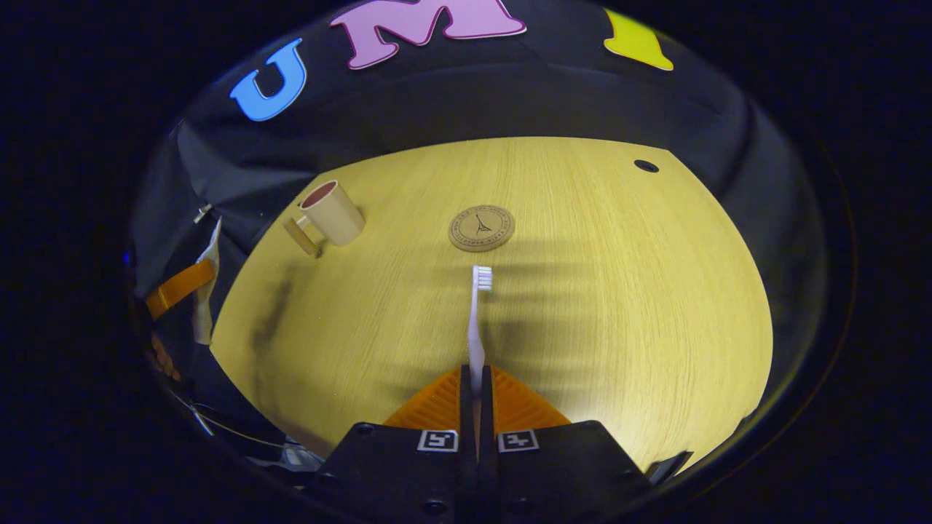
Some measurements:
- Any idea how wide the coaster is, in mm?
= 94
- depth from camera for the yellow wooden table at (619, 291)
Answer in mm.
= 230
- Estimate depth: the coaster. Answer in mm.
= 330
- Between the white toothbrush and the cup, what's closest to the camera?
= white toothbrush
